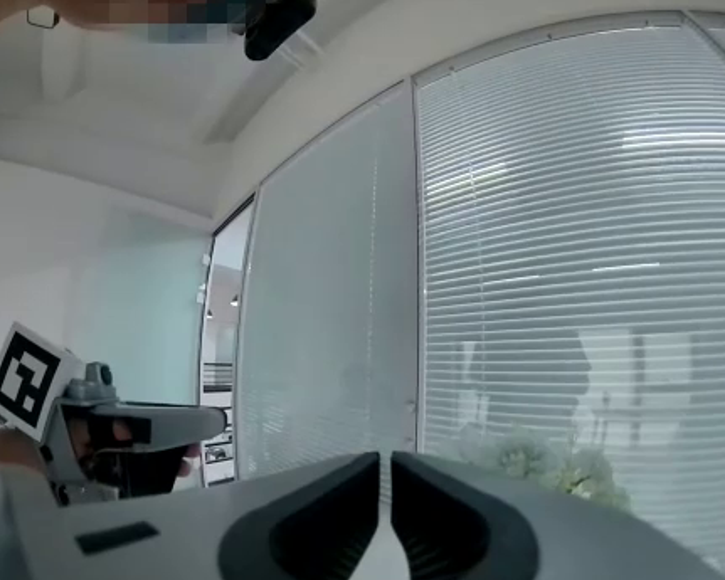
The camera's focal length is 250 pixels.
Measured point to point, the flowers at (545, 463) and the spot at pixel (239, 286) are one hundred fifty-five centimetres apart.
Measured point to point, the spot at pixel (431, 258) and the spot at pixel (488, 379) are thirty-five centimetres apart.
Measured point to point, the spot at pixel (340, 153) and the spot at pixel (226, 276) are one hundred fifty-nine centimetres apart.
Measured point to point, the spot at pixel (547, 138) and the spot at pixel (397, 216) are forty-eight centimetres apart.
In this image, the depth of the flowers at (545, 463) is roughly thirty-six centimetres.
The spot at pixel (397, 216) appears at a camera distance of seventy-nine centimetres.
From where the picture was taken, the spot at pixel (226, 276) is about two hundred fifteen centimetres away.
